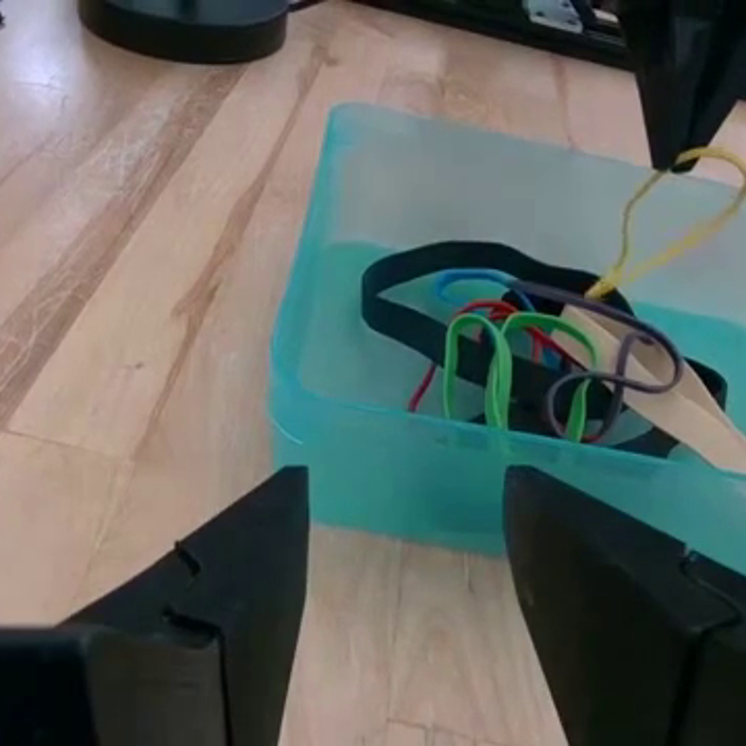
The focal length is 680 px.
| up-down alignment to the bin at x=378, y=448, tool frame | down 3.0 cm |
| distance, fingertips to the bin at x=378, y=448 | 8.2 cm |
